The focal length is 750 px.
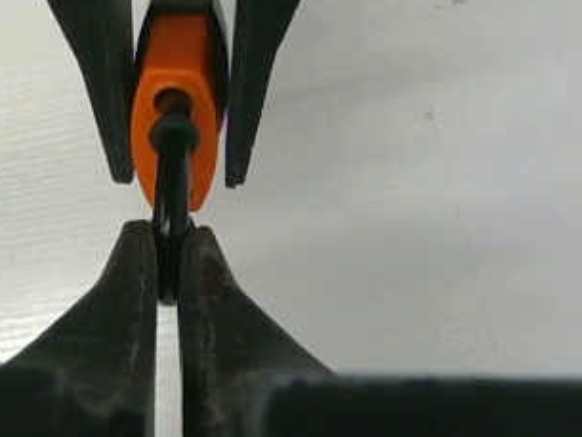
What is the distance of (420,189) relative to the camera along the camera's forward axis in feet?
1.161

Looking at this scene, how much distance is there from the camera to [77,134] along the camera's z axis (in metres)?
0.337

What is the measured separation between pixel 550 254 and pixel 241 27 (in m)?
0.246

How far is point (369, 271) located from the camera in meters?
0.345

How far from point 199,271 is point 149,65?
0.062 m

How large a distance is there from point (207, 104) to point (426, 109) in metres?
0.216

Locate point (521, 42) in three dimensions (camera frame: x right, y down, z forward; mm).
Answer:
(110, -85, 372)

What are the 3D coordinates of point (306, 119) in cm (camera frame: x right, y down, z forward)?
(0.6, -4.7, 35.2)

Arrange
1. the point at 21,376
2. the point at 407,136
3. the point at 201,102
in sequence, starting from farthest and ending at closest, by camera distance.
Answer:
the point at 407,136 → the point at 201,102 → the point at 21,376

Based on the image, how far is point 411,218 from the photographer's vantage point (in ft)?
1.154

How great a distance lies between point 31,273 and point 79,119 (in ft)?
0.245

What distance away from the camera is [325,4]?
362mm

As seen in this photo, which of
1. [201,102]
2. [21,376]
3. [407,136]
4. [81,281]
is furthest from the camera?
[407,136]

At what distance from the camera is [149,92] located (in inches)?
6.24

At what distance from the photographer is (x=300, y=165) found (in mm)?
349

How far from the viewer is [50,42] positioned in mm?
342

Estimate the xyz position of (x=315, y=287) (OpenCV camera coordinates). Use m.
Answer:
(0.010, 0.030, 0.341)

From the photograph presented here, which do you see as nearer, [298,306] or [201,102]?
[201,102]

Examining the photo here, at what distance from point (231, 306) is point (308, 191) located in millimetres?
248

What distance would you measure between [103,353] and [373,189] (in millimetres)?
275

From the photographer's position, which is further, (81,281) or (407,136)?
(407,136)

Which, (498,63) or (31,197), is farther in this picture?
(498,63)

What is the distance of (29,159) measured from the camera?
33.3 centimetres
